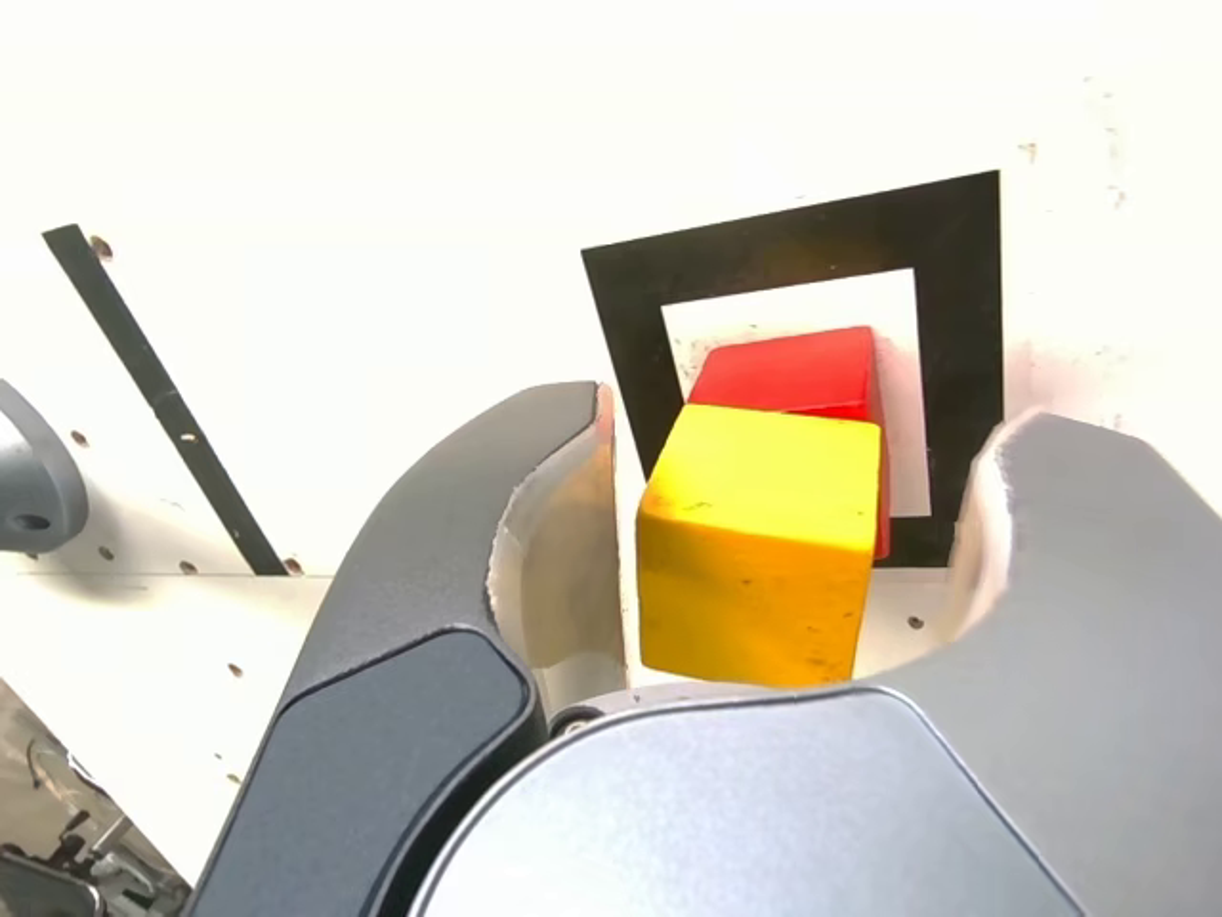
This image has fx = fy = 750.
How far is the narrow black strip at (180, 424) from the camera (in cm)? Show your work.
Actual span ≈ 14.9 cm
Edge pixels: (57, 227), (274, 574)
Apparent span = sqrt((274 - 57)^2 + (574 - 227)^2) = 409 px
Depth = focal length * actual span / apparent span = 750 * 14.9 / 409 = 27.3 cm
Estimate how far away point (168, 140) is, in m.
0.216
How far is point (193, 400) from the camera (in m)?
0.272
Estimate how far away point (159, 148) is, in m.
0.218
